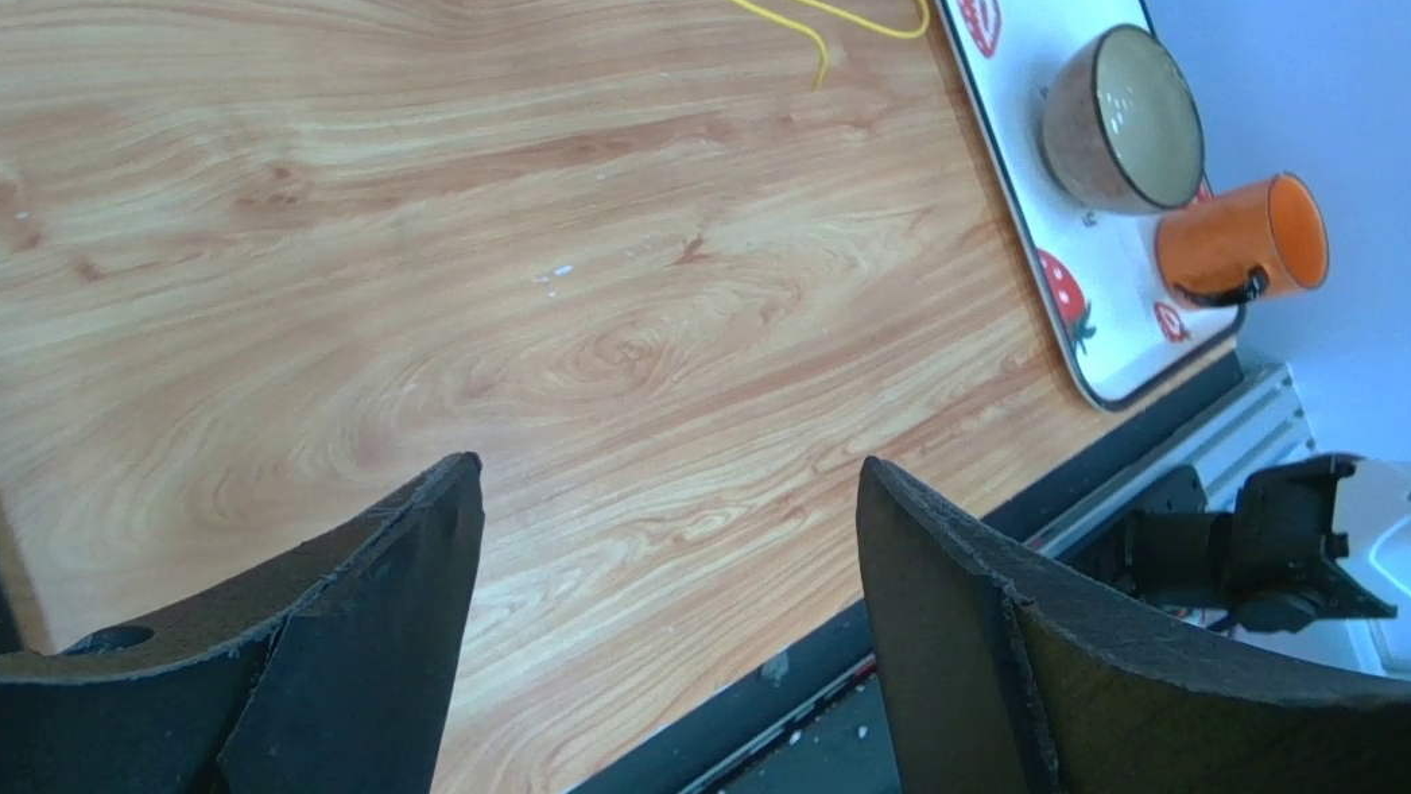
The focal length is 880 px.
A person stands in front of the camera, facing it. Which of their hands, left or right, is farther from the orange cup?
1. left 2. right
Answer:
2
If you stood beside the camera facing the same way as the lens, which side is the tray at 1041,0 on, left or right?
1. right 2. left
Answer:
1
